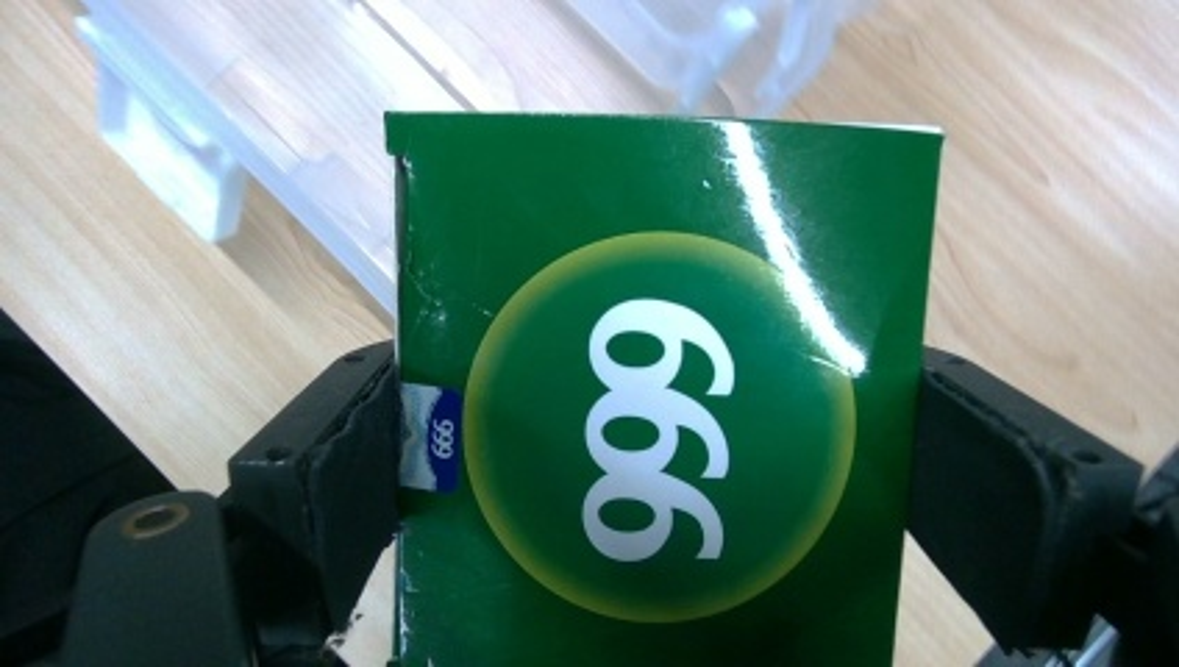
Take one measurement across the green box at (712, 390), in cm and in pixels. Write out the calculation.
Physical span ≈ 6.3 cm
Edge pixels: (457, 390), (916, 390)
Span in pixels = 916 − 457 = 459 px
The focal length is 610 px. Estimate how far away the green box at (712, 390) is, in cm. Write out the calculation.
Depth = focal length × physical span ÷ span in pixels = 610 × 6.3 ÷ 459 = 8.4 cm
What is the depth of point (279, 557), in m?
0.064
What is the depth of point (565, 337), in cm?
8.3
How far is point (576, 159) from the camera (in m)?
0.080
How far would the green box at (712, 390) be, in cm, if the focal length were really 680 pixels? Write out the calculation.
Depth = focal length × physical span ÷ span in pixels = 680 × 6.3 ÷ 459 = 9.3 cm
